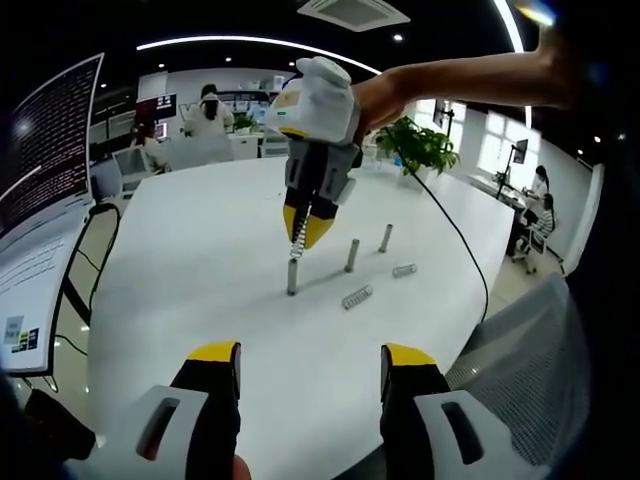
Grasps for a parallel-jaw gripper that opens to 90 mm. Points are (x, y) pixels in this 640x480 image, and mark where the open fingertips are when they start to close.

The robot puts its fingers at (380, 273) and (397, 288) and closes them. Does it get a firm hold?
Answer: No

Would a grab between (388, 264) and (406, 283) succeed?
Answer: Yes

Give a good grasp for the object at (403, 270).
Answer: [[385, 274], [422, 270]]

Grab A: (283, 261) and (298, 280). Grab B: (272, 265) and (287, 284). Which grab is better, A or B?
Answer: A

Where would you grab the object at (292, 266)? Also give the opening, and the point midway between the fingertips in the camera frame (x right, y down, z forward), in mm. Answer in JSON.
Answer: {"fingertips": [[282, 264], [306, 273]], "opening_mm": 35, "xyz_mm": [-27, 26, 279]}

